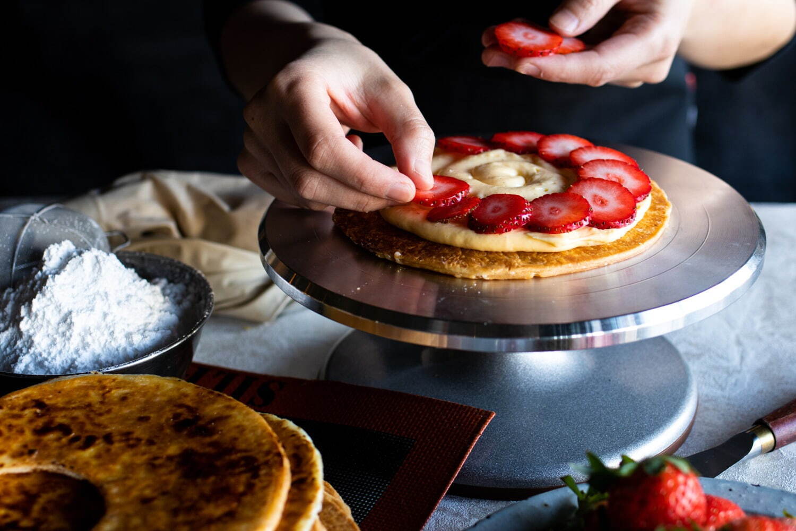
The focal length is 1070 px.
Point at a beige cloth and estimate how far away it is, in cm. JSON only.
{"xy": [196, 231], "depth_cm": 86.4}
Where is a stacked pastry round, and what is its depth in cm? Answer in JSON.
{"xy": [518, 210], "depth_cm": 61.6}
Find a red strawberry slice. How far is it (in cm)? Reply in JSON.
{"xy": [619, 176], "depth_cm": 66.8}
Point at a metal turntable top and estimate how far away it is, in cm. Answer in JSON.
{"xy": [533, 306], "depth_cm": 56.6}
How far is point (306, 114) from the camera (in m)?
0.620
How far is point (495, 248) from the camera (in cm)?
61.5
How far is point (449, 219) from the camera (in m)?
0.631
